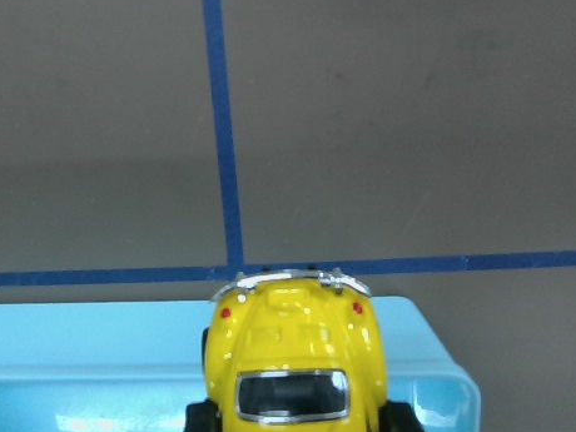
> Say which is more distant from the camera: the spot at (x=480, y=6) or the spot at (x=402, y=431).
The spot at (x=480, y=6)
> Checking: how far is the spot at (x=267, y=88) from my camera right now? Write numbers in words.
Thirty-two centimetres
> If you stretched a string from the spot at (x=168, y=36) straight to the spot at (x=480, y=6), how long would it be? Write numbers in words.
Seventeen centimetres
> How much distance separates the camera from the spot at (x=134, y=307)? Write numbers in words.
Thirty-five centimetres
> In three-dimensional space, how far apart are the spot at (x=6, y=266) and the spot at (x=267, y=88)? Write numbers in words.
Twenty centimetres
> how far away is the spot at (x=147, y=44) from the camera in this shot
Write numbers in words.
Thirty-two centimetres
